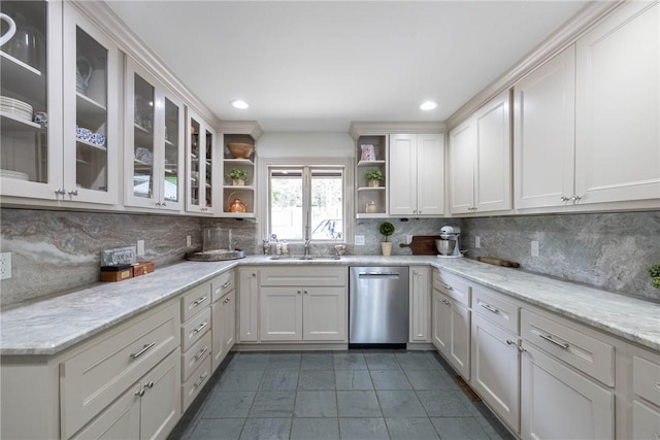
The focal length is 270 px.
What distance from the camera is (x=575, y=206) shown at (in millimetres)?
1484

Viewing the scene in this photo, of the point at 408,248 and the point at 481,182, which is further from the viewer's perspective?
the point at 408,248

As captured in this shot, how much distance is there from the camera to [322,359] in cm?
262

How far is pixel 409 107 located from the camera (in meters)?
2.60

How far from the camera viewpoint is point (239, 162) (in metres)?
3.13

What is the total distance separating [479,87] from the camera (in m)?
2.21

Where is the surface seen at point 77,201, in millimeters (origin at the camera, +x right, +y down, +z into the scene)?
(-1188, -87, 1259)

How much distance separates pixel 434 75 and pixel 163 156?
2.11 meters

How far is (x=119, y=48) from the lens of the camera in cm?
153

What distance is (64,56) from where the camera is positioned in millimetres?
1185

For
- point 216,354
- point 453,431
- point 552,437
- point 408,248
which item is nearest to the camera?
point 552,437

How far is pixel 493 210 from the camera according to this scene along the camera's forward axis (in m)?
2.21

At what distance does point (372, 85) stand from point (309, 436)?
2.54 meters

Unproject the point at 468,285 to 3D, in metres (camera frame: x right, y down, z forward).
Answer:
(1.07, 0.51, 2.07)

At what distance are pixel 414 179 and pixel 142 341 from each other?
2745 mm

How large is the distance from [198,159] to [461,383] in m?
3.10

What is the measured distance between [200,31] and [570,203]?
7.63ft

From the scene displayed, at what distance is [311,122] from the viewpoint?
2984 millimetres

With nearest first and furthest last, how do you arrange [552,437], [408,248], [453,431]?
[552,437] < [453,431] < [408,248]

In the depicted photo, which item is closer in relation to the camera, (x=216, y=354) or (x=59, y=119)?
(x=59, y=119)

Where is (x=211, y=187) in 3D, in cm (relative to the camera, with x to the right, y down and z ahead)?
(-129, -36, 291)

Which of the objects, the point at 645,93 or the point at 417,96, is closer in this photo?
the point at 645,93

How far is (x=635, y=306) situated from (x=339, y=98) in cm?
231
